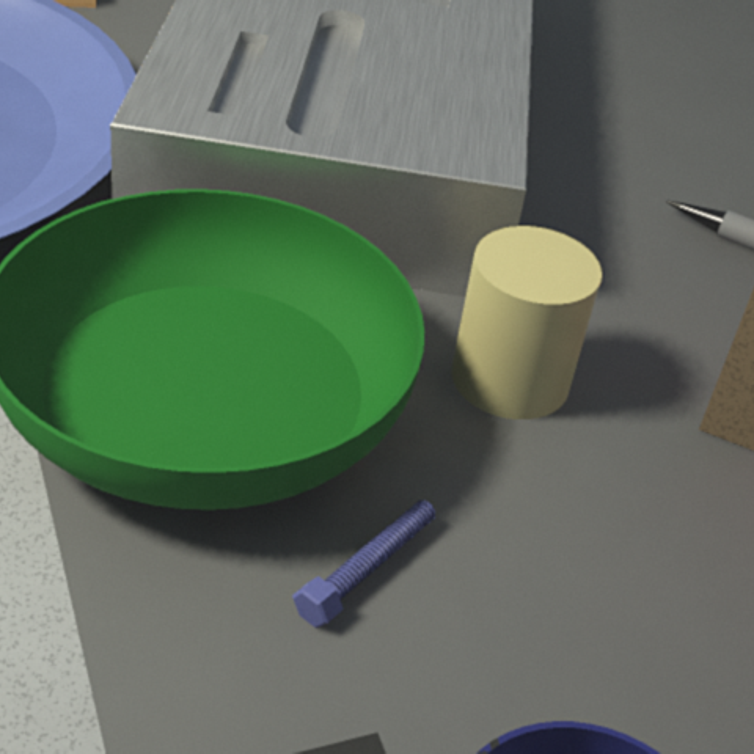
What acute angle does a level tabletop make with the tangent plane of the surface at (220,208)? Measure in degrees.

85

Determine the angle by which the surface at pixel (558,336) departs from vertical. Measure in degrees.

0

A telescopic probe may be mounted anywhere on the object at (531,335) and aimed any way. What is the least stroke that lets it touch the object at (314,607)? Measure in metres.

0.05

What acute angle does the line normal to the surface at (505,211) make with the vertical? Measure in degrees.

90

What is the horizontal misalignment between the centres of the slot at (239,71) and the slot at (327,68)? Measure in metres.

0.03

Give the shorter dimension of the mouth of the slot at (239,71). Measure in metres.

0.01

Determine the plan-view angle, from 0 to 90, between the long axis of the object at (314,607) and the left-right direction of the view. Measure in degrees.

50

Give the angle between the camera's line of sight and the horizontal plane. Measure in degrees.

41

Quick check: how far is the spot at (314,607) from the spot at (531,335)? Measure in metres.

0.09

